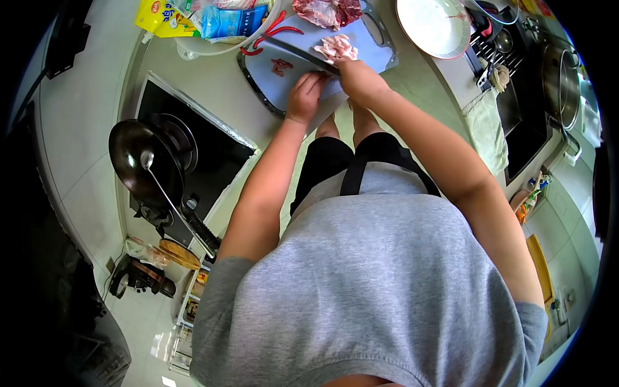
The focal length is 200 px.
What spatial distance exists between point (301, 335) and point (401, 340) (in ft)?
0.28

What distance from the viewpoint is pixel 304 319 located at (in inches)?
5.81

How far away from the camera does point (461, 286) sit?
11.5 centimetres

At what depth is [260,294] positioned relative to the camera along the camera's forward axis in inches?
6.52

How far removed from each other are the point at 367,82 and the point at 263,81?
249 mm

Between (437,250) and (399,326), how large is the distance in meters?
0.08

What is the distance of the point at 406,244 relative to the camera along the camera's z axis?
0.17 meters

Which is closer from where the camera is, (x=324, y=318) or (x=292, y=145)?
(x=324, y=318)

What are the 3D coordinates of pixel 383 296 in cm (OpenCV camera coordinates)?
(6.3, 8.5, 13.6)

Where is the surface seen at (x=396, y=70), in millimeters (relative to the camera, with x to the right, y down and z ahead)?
(547, -732, 941)

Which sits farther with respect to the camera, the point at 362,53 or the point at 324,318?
the point at 362,53

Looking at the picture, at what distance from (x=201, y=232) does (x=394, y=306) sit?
490mm

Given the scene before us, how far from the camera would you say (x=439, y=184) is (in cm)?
25.6

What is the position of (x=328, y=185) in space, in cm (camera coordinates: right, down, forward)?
(4.1, -1.2, 35.8)

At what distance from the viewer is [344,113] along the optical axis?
3.999ft

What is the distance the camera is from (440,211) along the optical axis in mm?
173

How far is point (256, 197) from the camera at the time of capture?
1.147ft

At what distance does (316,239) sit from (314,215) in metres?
0.04

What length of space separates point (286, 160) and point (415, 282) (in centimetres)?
31.5

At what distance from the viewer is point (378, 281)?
0.480ft
